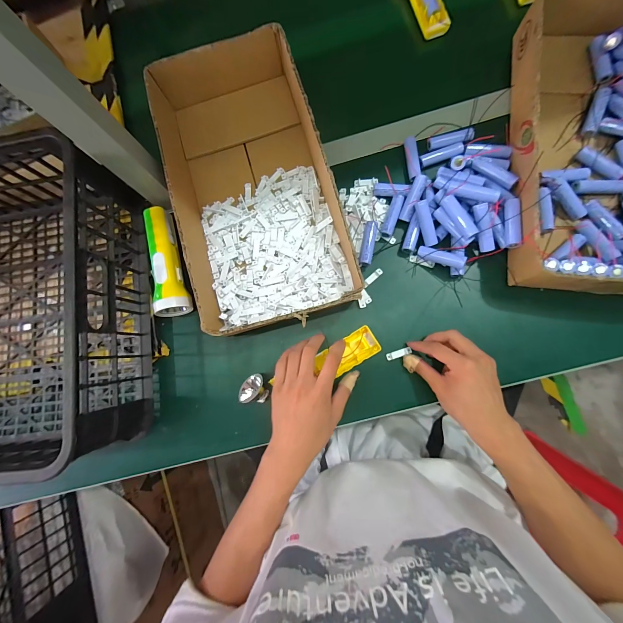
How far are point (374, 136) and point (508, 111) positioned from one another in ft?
0.703

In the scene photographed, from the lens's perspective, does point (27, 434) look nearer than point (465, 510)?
No

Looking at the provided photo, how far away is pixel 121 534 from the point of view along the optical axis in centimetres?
64.4

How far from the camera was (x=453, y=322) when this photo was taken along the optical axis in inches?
16.41

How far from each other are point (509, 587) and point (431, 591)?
0.059m

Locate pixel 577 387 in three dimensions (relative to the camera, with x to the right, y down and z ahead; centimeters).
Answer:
(101.6, 29.1, 108.6)

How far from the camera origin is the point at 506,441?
1.110ft

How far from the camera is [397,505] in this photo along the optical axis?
1.040ft

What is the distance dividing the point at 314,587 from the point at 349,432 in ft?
0.949

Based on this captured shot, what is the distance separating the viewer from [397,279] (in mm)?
436

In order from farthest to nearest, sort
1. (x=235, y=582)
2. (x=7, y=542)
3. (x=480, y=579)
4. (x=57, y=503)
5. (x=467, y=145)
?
(x=57, y=503), (x=7, y=542), (x=467, y=145), (x=235, y=582), (x=480, y=579)

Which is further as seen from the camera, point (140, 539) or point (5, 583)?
point (140, 539)

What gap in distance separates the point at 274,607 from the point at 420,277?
40.3 cm

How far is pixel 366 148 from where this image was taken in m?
0.453

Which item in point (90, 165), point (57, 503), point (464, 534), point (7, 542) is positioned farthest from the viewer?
point (57, 503)

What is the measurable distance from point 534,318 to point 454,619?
36.8cm

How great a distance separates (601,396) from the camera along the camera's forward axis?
1.079m

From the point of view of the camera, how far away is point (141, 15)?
1.785ft

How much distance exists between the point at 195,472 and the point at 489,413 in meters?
1.072

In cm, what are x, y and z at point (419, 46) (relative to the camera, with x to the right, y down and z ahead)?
(20.2, -49.6, 53.1)

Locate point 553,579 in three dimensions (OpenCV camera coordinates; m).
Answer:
(0.204, 0.226, 0.239)

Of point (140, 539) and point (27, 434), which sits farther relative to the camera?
point (140, 539)

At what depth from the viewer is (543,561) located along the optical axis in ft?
0.850
